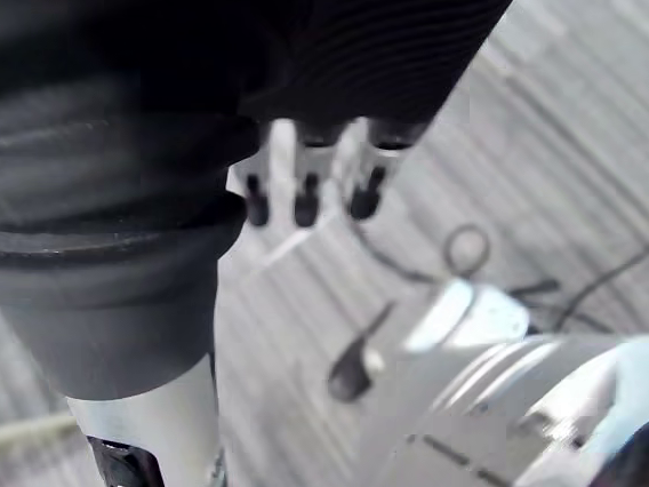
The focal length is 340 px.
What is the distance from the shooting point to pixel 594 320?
531mm

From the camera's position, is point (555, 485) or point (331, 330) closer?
point (555, 485)

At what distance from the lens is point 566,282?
0.547m

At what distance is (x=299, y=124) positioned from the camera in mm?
106

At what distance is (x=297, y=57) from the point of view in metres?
0.069

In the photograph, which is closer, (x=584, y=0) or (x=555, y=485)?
(x=555, y=485)

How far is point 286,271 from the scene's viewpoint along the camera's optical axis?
636 mm

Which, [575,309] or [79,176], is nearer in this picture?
[79,176]

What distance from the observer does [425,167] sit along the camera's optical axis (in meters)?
0.629

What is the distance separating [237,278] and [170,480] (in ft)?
1.888

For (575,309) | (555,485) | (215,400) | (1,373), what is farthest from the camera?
(1,373)

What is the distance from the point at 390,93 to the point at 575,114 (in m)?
0.676

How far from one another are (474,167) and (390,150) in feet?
1.787

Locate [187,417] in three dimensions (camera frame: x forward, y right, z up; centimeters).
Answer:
(6.9, -2.9, -3.6)

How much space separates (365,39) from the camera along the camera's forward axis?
68 mm

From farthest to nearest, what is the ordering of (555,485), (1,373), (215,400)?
1. (1,373)
2. (555,485)
3. (215,400)

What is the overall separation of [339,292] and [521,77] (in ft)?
1.612

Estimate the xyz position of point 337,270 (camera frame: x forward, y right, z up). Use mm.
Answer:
(619, 23, -49)

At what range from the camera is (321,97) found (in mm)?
84

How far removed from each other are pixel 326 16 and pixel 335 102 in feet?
0.084

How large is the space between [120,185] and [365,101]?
0.200 ft

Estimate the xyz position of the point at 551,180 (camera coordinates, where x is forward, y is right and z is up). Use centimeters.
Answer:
(58.5, 37.0, 10.3)

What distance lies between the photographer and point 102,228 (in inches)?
1.94
